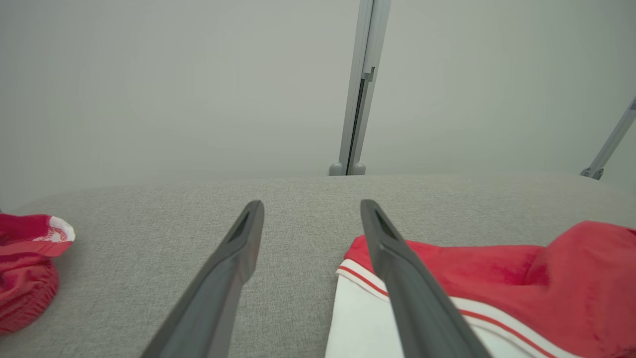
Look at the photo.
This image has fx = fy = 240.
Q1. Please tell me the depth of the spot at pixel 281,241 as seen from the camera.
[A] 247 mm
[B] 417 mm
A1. [A]

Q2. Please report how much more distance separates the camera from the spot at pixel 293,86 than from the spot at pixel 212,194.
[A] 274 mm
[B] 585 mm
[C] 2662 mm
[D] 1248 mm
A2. [A]

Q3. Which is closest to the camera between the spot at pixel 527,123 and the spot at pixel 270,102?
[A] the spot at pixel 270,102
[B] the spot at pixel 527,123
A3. [A]

